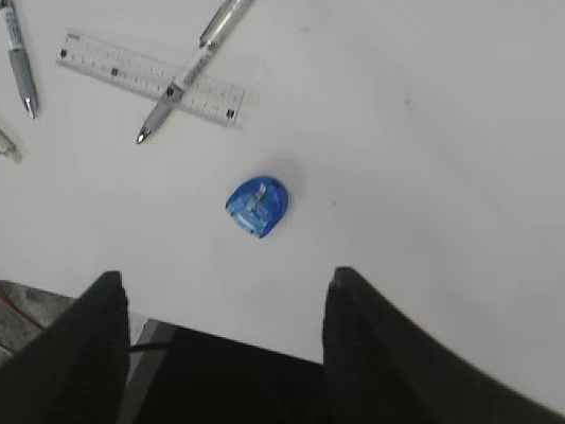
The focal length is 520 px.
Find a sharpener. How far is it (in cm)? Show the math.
Location: (257, 207)
Edge pixels: (239, 225), (281, 182)
Span in the image = √((281 − 239)² + (225 − 182)²) = 60 px
Real span ≈ 4.2 cm
Distance = focal length × real span ÷ span in the image = 520 × 4.2 ÷ 60 = 36.4 cm
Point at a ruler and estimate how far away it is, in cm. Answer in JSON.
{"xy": [153, 76], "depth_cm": 38.5}
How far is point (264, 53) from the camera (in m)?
0.359
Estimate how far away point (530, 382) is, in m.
0.331
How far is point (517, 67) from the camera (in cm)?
31.3
